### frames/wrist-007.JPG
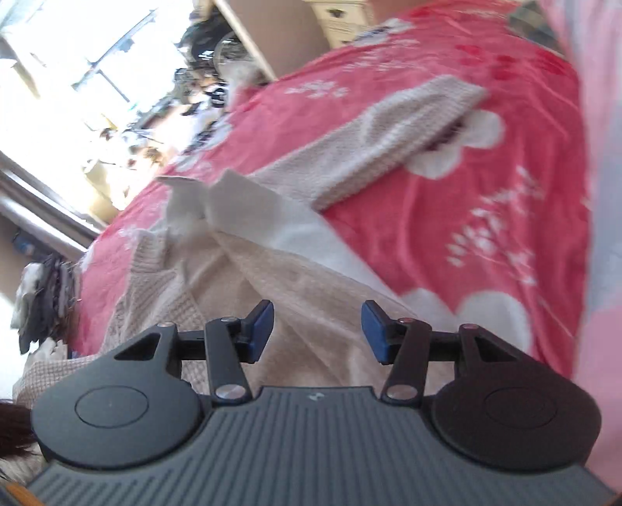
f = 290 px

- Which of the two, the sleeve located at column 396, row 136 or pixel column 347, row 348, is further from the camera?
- the sleeve located at column 396, row 136
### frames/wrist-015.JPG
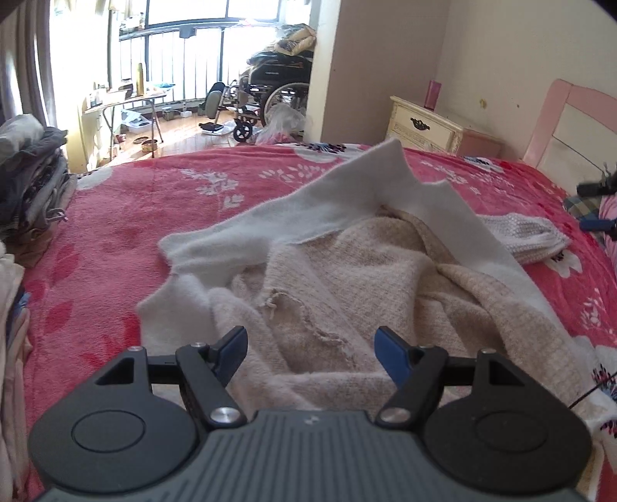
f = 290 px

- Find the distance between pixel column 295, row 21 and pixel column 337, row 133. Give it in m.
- ~1.522 meters
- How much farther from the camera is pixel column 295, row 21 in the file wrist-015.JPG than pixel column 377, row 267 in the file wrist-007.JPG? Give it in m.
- 1.599 meters
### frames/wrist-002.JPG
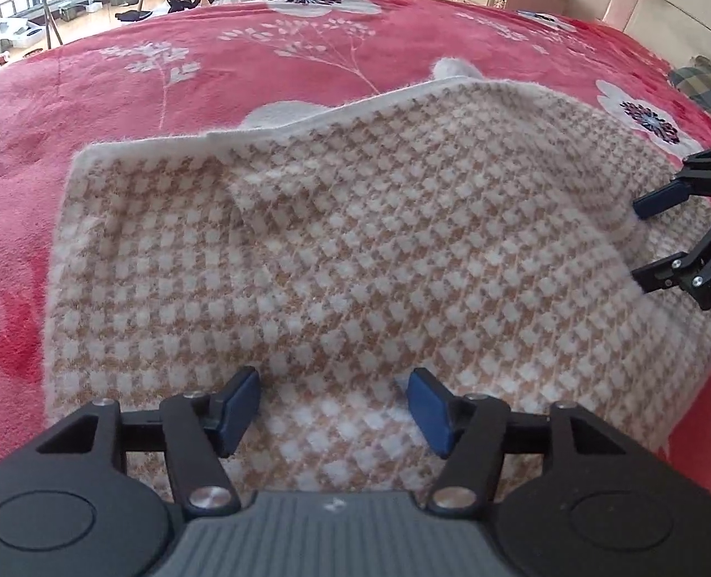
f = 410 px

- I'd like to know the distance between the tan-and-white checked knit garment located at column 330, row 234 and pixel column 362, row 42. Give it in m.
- ~0.412 meters
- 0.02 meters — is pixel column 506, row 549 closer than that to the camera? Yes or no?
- no
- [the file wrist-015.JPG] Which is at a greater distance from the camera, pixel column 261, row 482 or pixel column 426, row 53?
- pixel column 426, row 53
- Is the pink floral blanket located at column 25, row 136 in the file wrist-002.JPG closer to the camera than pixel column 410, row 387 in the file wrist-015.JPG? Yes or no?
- no
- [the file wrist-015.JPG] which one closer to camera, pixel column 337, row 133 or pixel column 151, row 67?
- pixel column 337, row 133
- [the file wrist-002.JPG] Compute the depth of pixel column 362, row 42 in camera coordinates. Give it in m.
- ~0.467 meters
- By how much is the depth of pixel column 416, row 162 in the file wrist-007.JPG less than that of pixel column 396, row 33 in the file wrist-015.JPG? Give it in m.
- 0.838 meters
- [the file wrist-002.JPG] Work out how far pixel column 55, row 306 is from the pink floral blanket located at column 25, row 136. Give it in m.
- ~0.297 meters
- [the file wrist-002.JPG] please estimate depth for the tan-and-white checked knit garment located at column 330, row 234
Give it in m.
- ~0.179 meters
